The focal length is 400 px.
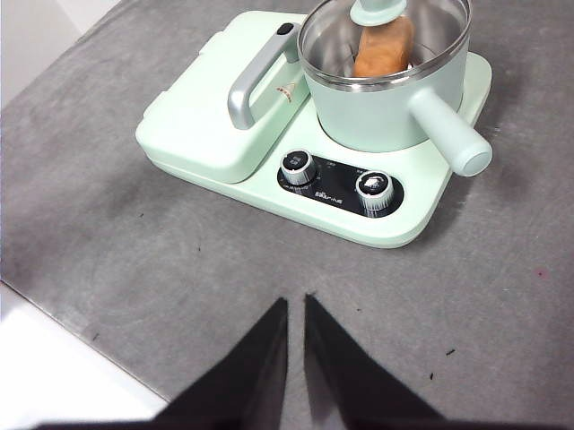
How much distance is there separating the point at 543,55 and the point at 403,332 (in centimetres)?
38.9

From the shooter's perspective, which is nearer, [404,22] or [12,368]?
[404,22]

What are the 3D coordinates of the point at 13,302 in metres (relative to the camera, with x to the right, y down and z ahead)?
(-0.349, 0.111, 0.504)

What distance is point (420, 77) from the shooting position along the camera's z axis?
0.336m

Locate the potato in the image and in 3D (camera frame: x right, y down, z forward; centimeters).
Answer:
(382, 49), at (8.1, -15.0, 37.1)

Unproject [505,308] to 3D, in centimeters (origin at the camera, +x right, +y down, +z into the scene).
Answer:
(18.1, 8.2, 35.0)

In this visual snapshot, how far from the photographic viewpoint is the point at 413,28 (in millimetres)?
387

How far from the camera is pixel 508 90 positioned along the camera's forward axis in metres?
0.480

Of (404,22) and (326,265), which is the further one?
(326,265)

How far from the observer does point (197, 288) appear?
1.454 feet

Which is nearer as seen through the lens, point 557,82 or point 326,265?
point 326,265

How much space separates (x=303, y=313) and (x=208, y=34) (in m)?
0.568

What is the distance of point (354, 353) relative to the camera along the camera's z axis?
0.087 meters

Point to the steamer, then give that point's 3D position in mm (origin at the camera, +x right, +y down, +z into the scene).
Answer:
[386, 99], at (79, -98, 349)

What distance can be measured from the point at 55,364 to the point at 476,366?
423 mm

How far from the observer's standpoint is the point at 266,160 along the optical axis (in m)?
0.442

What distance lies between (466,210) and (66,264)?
1.569 ft

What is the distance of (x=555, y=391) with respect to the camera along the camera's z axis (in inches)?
12.08

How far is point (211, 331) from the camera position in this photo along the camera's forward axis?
41.1 centimetres
